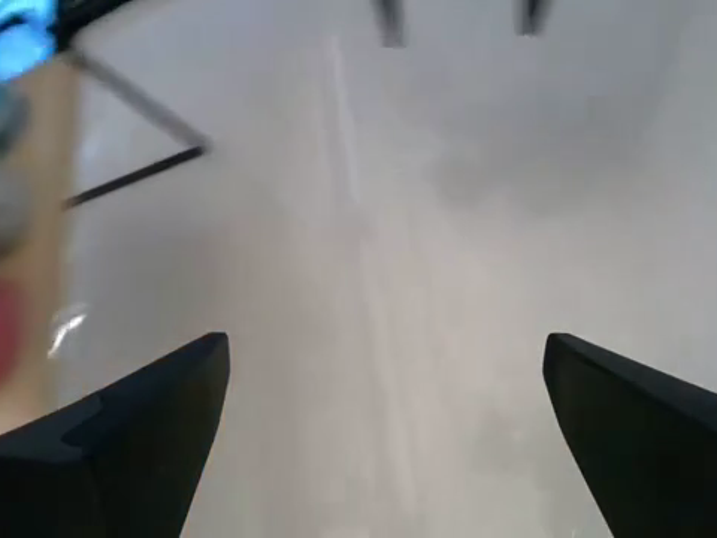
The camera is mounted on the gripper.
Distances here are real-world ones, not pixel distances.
the point at (133, 53) to the point at (108, 484) dist = 57.6 centimetres
deeper of the point at (108, 484) and the point at (317, 453) = the point at (317, 453)
estimated depth of the point at (426, 450) = 30.6 centimetres
the point at (671, 316) distance to camera = 28.1 centimetres
